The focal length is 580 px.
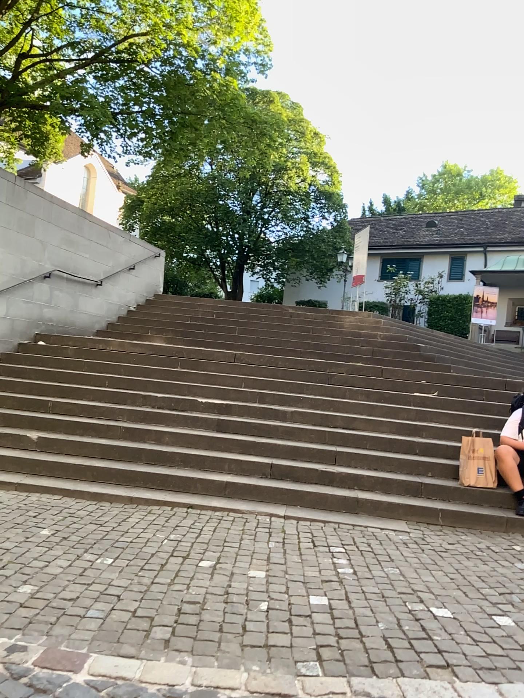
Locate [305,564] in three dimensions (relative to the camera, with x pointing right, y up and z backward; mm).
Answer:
(284, -1420, -3688)

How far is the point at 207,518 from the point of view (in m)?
4.57

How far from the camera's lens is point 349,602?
318 centimetres

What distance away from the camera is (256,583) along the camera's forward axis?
3.34 m

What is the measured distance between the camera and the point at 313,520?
4676 millimetres

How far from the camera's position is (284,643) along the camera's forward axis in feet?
8.86

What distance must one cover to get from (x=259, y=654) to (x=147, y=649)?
50 cm

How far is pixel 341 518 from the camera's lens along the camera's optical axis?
4797 mm

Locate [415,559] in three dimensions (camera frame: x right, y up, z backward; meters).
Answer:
(1.05, -1.48, -3.94)

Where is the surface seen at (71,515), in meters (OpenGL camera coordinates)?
(-1.42, -1.30, -4.34)

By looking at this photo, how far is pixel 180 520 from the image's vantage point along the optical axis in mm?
4445

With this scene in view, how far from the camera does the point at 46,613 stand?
9.22ft

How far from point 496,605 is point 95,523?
2.71 metres

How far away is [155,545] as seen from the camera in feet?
12.6
